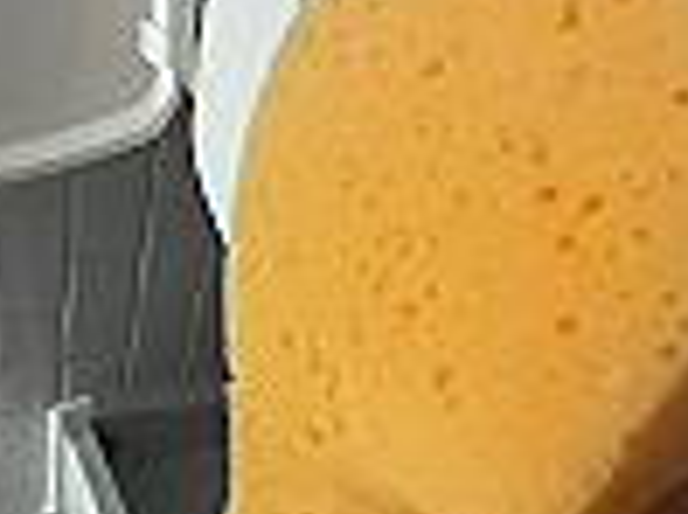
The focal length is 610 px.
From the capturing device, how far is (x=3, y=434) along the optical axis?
0.808 metres

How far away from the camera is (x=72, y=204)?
2.218ft

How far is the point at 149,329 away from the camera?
2.727ft

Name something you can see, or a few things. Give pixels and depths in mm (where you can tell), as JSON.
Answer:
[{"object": "orange sponge", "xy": [531, 253]}, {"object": "white box", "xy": [93, 482], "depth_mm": 747}]

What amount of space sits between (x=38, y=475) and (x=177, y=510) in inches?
7.75

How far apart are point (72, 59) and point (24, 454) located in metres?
0.712

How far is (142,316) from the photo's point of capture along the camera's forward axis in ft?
2.655

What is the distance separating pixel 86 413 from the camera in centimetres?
82.7

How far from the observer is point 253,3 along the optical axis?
0.892 feet

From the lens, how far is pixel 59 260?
0.705 meters

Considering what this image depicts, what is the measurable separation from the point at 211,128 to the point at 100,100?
0.201 feet

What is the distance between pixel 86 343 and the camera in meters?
0.790

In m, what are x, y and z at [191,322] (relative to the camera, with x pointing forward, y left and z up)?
(0.861, 0.209, -0.093)

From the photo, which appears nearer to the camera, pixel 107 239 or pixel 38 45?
pixel 38 45

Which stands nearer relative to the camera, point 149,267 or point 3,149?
point 3,149

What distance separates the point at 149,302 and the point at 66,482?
269 millimetres

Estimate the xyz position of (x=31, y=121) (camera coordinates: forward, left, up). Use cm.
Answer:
(31.7, 15.2, 6.6)
